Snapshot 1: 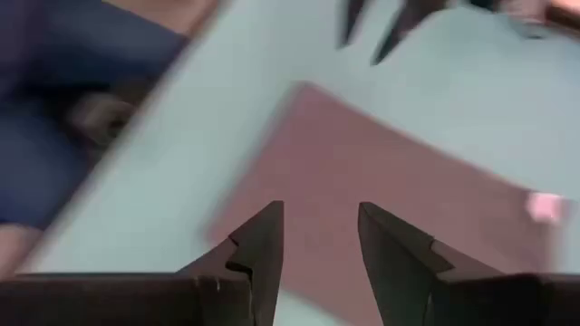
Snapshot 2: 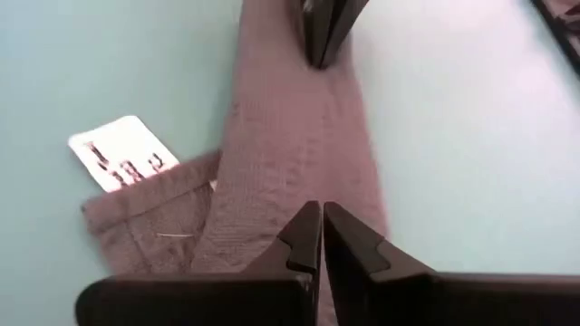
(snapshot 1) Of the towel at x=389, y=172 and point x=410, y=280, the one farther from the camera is the towel at x=389, y=172.
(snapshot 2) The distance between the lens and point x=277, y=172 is 16 cm.
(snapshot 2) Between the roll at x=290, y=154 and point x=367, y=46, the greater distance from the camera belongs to point x=367, y=46.
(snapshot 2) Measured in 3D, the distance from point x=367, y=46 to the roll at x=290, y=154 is 20 cm.
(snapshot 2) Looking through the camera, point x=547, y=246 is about 26 cm away.
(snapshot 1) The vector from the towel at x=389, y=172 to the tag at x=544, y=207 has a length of 22 cm.
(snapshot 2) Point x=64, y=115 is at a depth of 17 cm.
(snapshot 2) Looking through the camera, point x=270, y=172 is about 16 cm away.
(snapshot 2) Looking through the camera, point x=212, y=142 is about 20 cm away.
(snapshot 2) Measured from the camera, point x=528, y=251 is 25 cm away.
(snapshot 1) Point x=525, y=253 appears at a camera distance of 36 cm.
